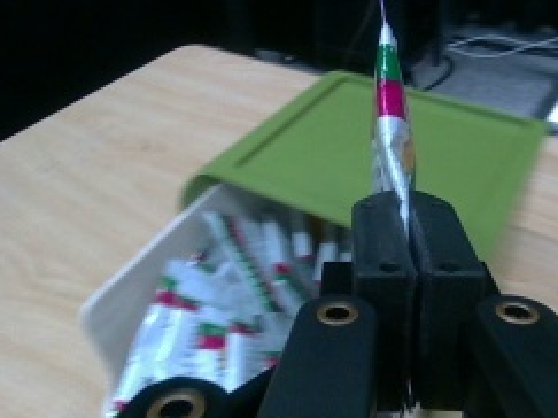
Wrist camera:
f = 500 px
Check whether the distance from the camera to the spot at (258, 200) exceeds 65cm.
Answer:
Nope
Let me know the depth of the spot at (83, 63). Measure in centimeters.
Answer:
112.8
What is the distance between the camera and the spot at (435, 391)? Measure in centimeters.
Answer:
8.0
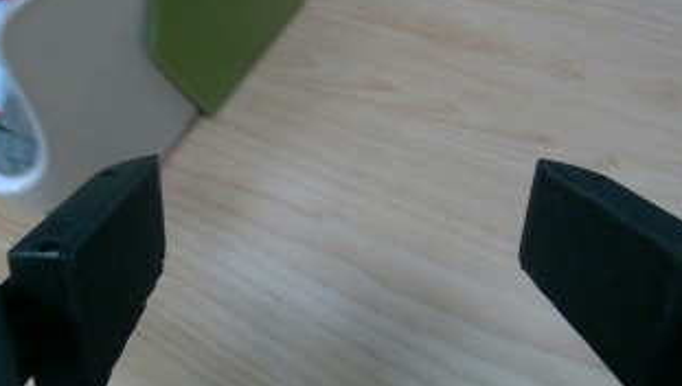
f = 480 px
Check whether the distance from the camera to the spot at (433, 319) exceeds 10cm.
Answer:
Yep
Let me know the depth of the spot at (224, 117). Measure in centimeters.
Answer:
24.6
What is the distance between the camera and the spot at (630, 77)? Measure in centimeters.
Answer:
28.8
